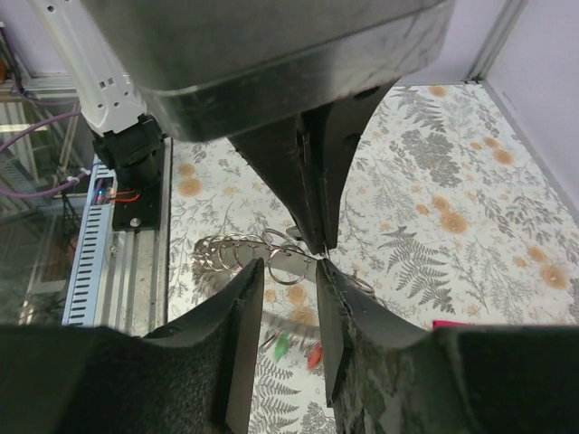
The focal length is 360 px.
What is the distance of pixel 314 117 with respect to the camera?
0.373 ft

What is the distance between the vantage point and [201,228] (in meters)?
0.56

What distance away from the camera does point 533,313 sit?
520 mm

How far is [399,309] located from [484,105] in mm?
552

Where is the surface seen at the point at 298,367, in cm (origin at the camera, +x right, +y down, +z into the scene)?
(0.8, 18.8, 45.3)

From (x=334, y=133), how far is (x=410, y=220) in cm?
50.9

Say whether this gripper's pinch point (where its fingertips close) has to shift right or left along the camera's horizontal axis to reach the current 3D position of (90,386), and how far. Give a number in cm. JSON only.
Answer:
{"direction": "left", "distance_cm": 1.7}

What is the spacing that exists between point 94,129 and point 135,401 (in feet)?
1.62

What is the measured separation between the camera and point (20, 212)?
97.6 cm

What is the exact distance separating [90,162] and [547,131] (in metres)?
0.89

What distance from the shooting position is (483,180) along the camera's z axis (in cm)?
65.9

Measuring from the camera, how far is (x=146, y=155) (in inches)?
20.82

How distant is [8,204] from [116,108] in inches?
31.26

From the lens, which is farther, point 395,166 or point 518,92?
point 518,92

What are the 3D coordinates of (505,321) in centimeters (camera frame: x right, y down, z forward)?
(30.9, 14.6, 50.9)

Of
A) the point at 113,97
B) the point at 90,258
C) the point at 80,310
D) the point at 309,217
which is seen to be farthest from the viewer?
the point at 90,258

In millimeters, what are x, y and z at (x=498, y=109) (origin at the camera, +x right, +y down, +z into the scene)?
(458, -249, 783)

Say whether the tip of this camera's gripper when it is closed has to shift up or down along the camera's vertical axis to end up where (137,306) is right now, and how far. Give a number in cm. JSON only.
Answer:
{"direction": "down", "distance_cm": 9.7}

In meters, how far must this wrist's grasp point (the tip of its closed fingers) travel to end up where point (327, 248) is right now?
0.05

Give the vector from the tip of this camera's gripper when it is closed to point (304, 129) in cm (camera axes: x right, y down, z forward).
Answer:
(0.5, -5.0, -2.8)

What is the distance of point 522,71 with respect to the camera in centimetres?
75.3

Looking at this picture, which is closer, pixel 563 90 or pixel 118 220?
pixel 118 220

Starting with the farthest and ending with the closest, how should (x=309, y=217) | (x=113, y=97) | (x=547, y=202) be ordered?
(x=547, y=202)
(x=113, y=97)
(x=309, y=217)

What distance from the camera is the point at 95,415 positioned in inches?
1.20

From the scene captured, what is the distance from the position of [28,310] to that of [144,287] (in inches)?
21.76

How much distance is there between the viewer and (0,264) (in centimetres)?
89.5

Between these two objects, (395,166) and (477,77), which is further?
(477,77)
